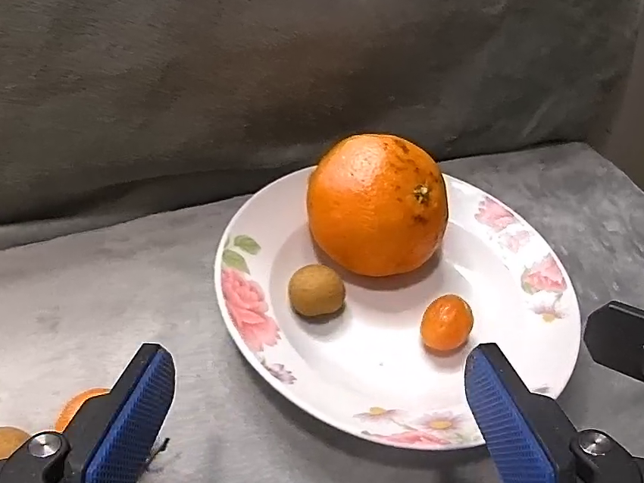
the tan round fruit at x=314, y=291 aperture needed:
27 mm
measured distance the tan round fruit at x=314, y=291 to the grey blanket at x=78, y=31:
163 mm
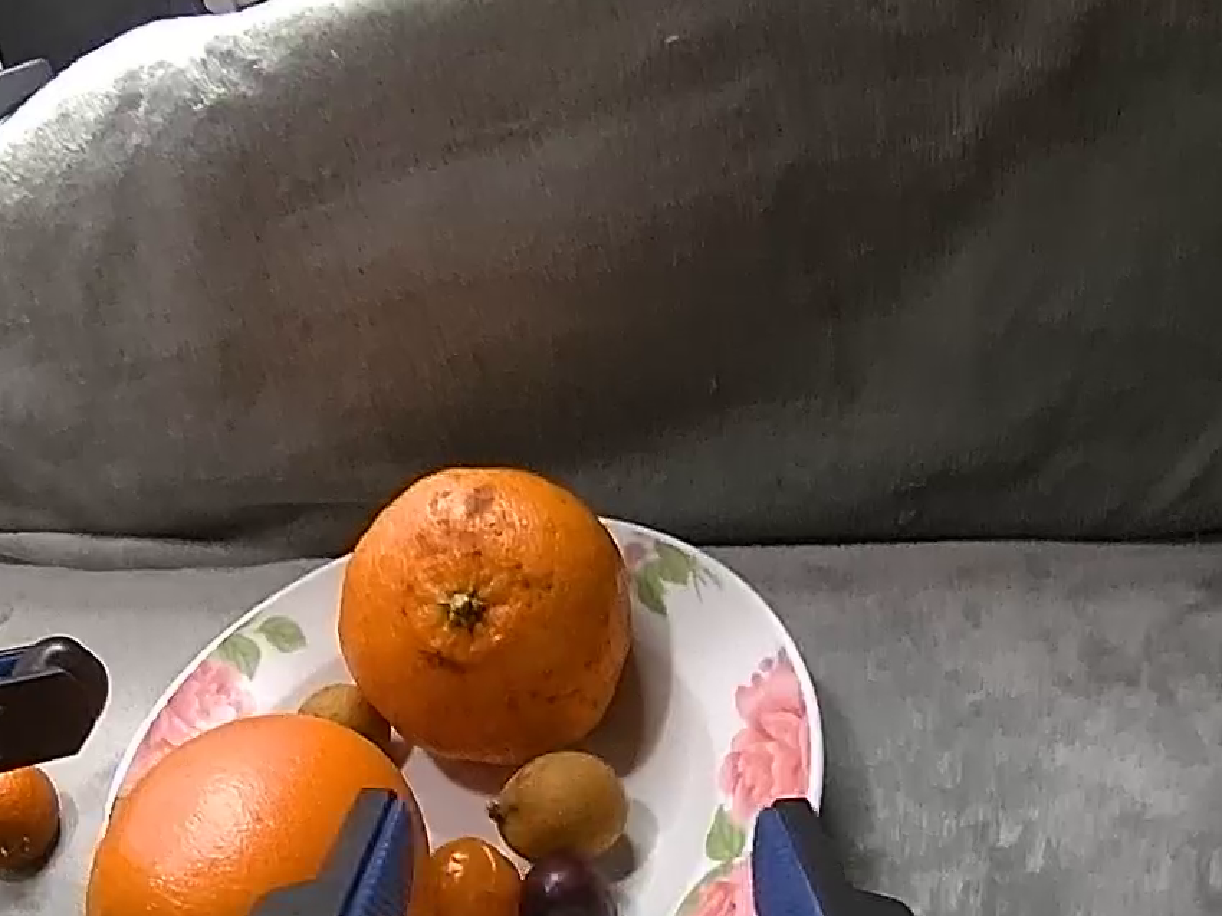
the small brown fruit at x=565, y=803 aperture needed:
30 mm
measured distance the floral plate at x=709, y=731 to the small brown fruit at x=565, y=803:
40 mm
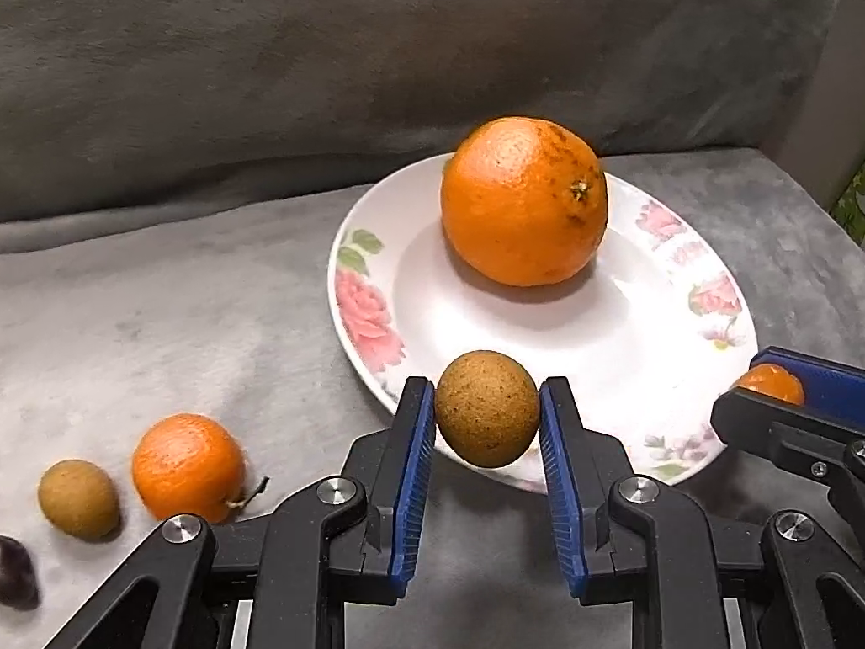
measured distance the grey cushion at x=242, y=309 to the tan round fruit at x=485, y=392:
130 mm
